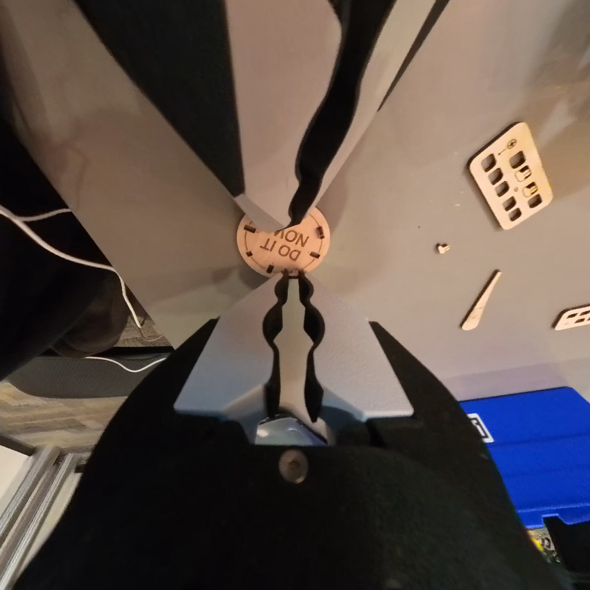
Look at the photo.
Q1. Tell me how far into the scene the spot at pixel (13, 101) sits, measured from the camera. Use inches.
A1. It's 3.8 in away.

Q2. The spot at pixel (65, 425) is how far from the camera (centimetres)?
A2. It's about 184.1 cm away.

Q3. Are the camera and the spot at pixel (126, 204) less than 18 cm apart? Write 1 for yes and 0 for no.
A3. 1

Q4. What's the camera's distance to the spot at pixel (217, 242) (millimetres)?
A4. Depth: 144 mm.

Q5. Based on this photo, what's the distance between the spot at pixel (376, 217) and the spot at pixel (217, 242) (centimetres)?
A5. I get 9.1 cm.

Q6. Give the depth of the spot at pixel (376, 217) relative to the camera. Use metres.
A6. It's 0.139 m away.

